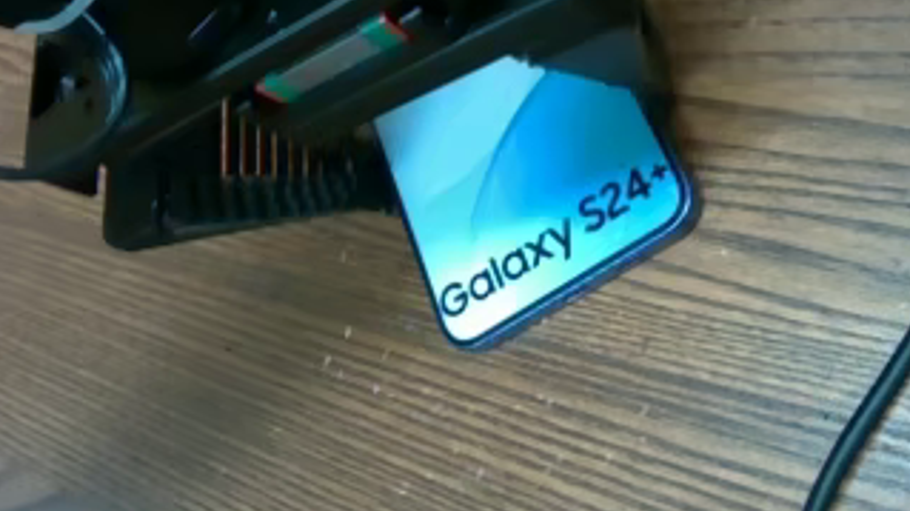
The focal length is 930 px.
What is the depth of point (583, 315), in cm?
23.1
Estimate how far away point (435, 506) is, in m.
0.243
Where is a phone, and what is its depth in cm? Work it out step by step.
Position in the image: (543, 184)
Edge pixels: (415, 241), (652, 122)
Span in the image = sqrt((652 - 415)**2 + (241 - 122)**2) = 265 px
Actual span ~ 7.0 cm
Depth = focal length * actual span / span in the image = 930 * 7.0 / 265 = 24.6 cm
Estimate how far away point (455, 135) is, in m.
0.247
